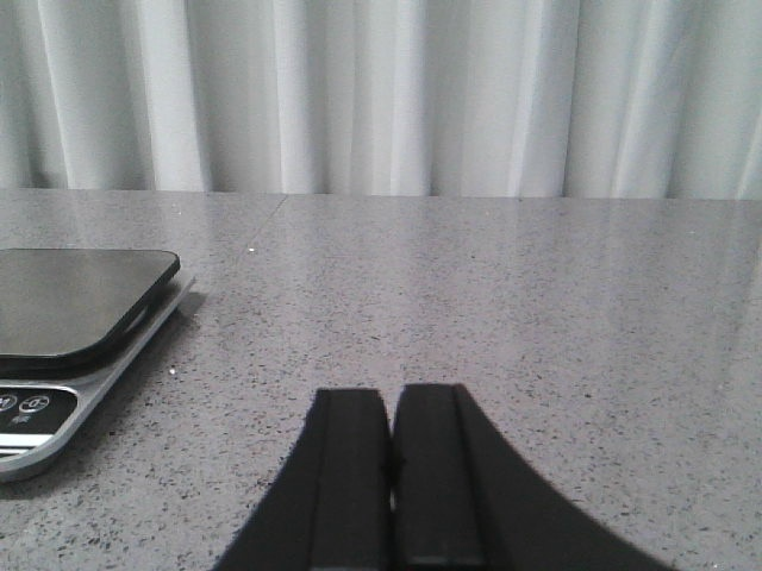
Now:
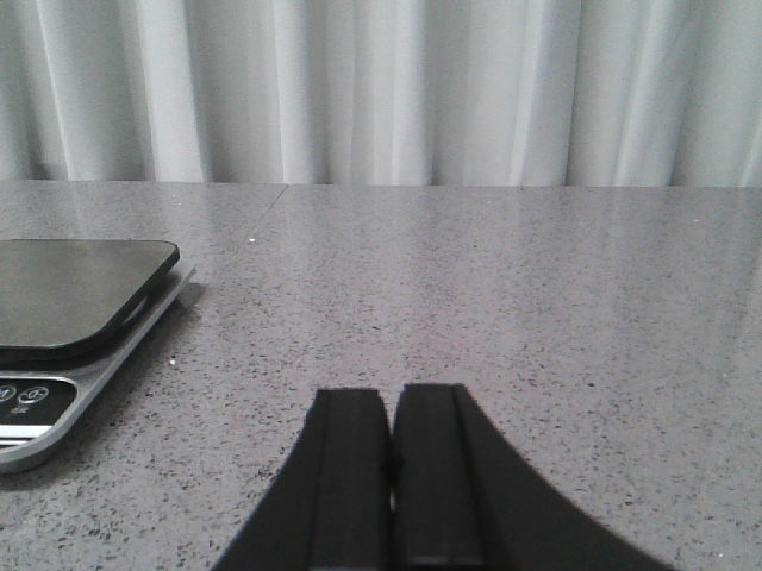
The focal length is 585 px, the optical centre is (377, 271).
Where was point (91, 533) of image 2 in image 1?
[91, 542]
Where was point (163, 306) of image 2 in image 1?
[164, 315]
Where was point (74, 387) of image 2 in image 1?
[75, 396]
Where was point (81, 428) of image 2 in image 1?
[81, 437]
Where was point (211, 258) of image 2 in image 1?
[211, 268]
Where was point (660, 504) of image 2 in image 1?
[655, 515]
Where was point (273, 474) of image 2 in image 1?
[272, 483]
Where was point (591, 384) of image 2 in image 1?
[587, 395]
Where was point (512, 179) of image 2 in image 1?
[510, 189]
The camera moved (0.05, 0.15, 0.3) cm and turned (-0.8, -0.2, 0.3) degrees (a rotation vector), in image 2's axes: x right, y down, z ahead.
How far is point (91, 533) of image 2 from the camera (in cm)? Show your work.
Match in image 1: (91, 542)
Lens distortion: small
With the camera's turn undone = (91, 542) rotated by (0.8, 0.2, -0.3) degrees = (97, 533)
Shift in x = 97 - 91 = 6 px, too small to triangulate
Estimated depth ≈ 21.6 cm
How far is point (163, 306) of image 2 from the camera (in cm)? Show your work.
Match in image 1: (164, 315)
Lens distortion: small
With the camera's turn undone = (164, 315) rotated by (0.8, 0.2, -0.3) degrees = (167, 308)
Shift in x = 167 - 163 = 4 px, too small to triangulate
Estimated depth ≈ 34.2 cm
